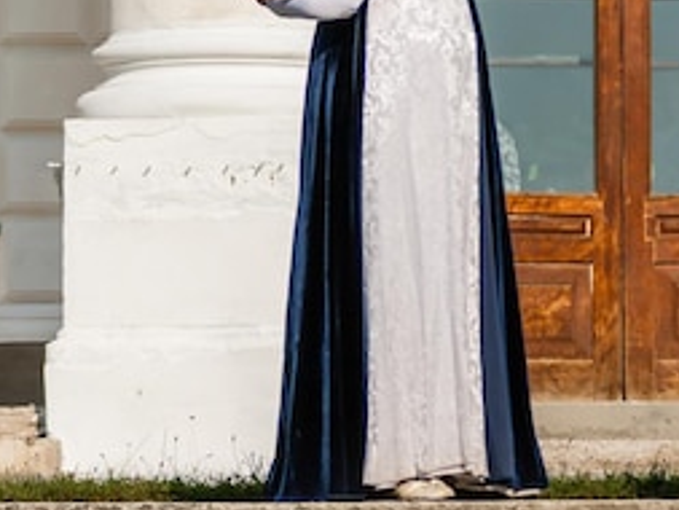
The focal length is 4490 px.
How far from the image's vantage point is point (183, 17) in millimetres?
14965

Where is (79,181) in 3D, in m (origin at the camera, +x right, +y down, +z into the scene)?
(-0.86, -0.24, 14.82)

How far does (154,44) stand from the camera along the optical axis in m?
14.9

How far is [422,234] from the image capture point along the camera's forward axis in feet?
36.9

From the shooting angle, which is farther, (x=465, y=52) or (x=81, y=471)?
(x=81, y=471)

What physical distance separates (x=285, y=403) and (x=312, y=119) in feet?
2.44

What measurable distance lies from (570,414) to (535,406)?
0.50 meters

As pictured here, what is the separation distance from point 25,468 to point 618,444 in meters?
1.92

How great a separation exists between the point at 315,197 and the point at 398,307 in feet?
1.54

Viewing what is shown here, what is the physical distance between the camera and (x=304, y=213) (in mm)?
11508

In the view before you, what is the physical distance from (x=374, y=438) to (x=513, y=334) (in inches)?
18.6

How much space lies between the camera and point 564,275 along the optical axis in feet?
58.2

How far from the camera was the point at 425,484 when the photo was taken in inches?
440

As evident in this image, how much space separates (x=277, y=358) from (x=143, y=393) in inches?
17.7

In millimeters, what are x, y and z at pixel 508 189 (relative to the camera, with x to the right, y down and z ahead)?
(670, -261, 17774)

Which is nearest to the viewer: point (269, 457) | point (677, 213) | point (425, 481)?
point (425, 481)

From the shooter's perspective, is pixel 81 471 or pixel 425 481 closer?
pixel 425 481

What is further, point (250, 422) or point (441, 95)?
point (250, 422)

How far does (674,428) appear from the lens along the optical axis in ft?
52.1

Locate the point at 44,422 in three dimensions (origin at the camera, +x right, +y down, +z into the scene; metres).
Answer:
(-0.97, 0.55, 14.85)

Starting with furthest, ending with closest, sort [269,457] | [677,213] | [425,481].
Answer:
[677,213] → [269,457] → [425,481]

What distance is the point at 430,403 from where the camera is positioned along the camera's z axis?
11.1m

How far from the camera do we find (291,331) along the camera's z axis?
11.5 metres
